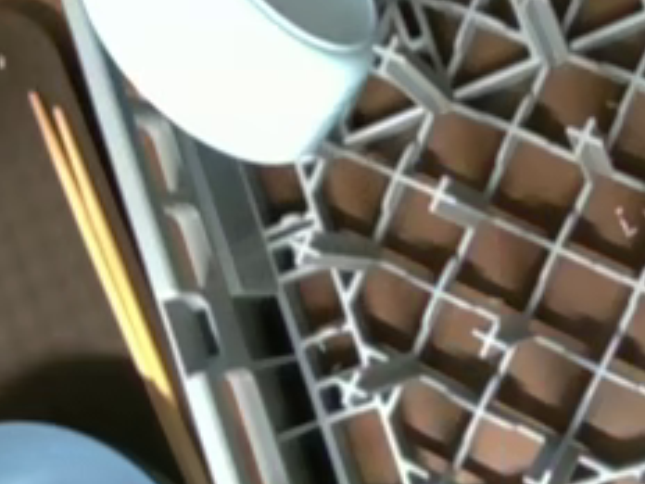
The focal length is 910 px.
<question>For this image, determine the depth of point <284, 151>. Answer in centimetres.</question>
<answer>34.7</answer>
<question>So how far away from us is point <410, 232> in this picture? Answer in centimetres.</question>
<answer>40.2</answer>
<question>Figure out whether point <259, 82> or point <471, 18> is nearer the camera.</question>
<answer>point <259, 82></answer>
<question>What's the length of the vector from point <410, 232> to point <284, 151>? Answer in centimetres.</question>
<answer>8.2</answer>
